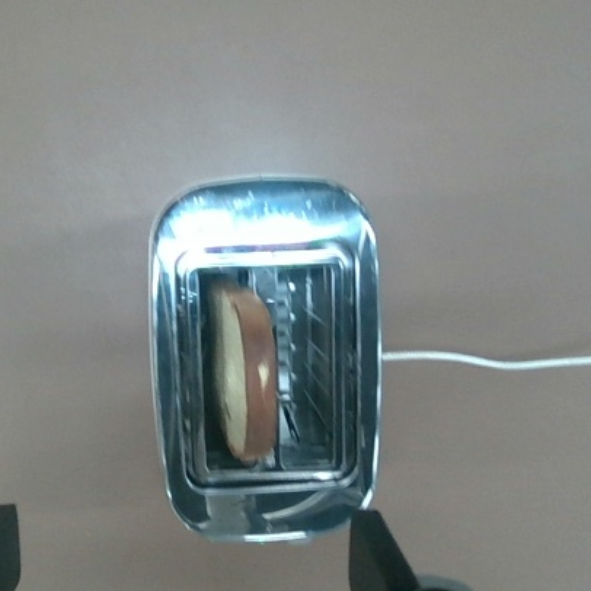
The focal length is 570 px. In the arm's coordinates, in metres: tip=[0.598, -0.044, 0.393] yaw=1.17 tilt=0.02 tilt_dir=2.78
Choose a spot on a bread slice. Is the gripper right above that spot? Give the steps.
Bread slice: pixel (245, 371)
Spot straight below the gripper: (209, 371)
Gap right in the picture ≈ 0.023 m
Gap up in the picture ≈ 0.011 m
Picture right, in the arm's axes = (cos(yaw), sin(yaw)) = (cos(1.17), sin(1.17)) = (0.390, 0.921)
Picture up, in the arm's axes = (-sin(yaw), cos(yaw)) = (-0.921, 0.390)
Move = gap right * picture right + gap up * picture up = 0.023 * (0.390, 0.921) + 0.011 * (-0.921, 0.390) = (-0.001, 0.025) m
New position = tip + move = (0.598, -0.044) + (-0.001, 0.025) = (0.597, -0.019) m
Length of the move = sqrt((-0.001)^2 + 0.025^2) = 0.025 m
Lined up (within 0.02 m)? 0.025 >= 0.02, so no
